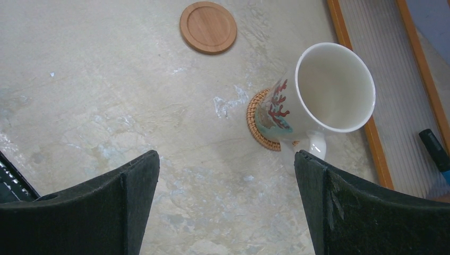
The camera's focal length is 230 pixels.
Splitting the image down the middle and listing items per half, on which half's list, left or right, does the cream mug @ (318, 104) not appear?
Answer:
Left
Which side of the cream mug @ (318, 104) is its far side from the gripper, left or right, as the camera sees it?
Answer:
Right
